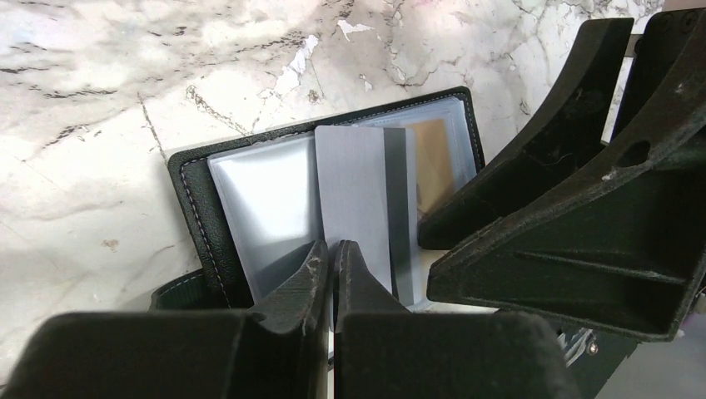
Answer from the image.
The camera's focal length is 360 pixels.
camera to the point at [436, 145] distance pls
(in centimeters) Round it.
18

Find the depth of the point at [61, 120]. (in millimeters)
107

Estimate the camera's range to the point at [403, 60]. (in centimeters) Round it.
18

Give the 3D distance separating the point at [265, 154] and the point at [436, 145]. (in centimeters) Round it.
9

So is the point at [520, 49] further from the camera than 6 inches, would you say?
yes

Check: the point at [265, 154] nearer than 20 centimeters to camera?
yes

